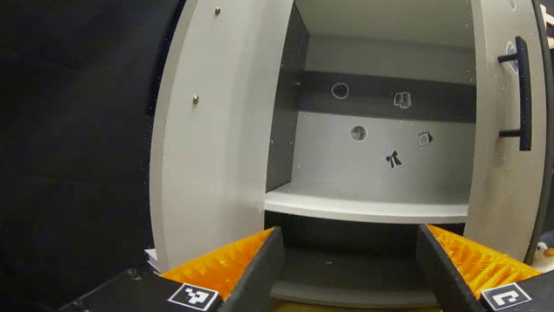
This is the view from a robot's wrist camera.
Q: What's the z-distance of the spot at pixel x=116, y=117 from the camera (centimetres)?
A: ~76.9 centimetres.
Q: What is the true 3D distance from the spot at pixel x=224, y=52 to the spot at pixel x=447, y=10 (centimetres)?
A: ~44.3 centimetres.
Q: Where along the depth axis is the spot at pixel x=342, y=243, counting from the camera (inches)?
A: ~26.5 inches.
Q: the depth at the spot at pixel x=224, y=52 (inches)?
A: ~10.3 inches.
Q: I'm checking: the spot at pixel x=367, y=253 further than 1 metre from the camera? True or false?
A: False.
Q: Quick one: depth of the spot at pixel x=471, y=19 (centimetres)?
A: ~40.1 centimetres.
